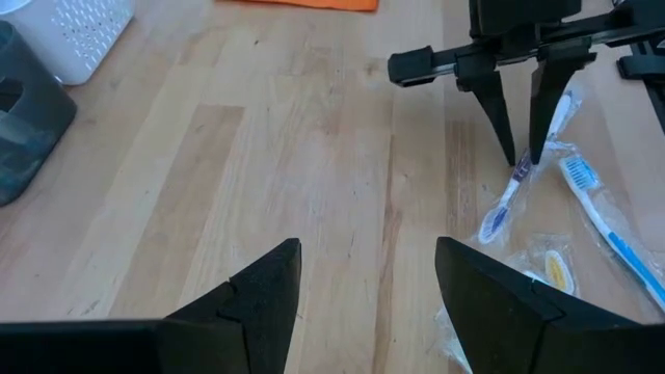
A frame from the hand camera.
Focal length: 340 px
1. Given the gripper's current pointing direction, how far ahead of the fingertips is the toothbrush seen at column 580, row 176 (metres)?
0.15m
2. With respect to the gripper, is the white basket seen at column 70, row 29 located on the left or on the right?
Left
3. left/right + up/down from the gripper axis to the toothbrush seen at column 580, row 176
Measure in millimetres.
Right: 181mm; down: 23mm
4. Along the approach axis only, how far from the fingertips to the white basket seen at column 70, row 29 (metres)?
0.25m
